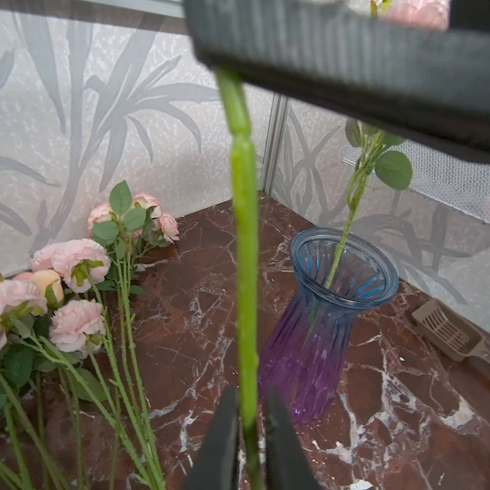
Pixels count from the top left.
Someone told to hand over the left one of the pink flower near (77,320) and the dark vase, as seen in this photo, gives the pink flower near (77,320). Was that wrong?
no

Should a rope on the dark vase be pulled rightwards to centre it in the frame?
no

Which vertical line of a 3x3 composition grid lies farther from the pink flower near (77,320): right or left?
right

